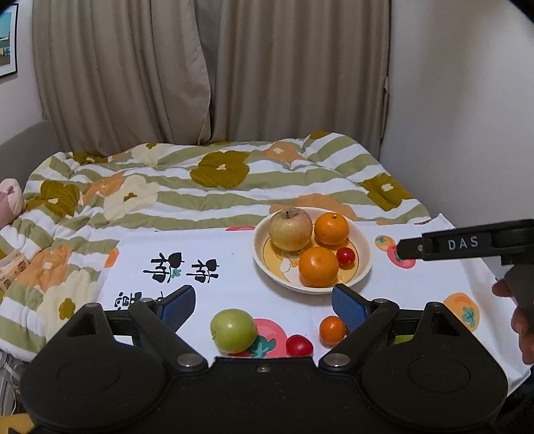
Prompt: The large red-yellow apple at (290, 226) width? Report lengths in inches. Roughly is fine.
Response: ~3 in

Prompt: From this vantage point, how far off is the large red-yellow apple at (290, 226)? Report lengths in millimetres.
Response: ~379 mm

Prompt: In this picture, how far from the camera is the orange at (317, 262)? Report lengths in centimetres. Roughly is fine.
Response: ~34 cm

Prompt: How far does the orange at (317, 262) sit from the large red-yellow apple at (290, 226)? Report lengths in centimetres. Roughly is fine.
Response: ~7 cm

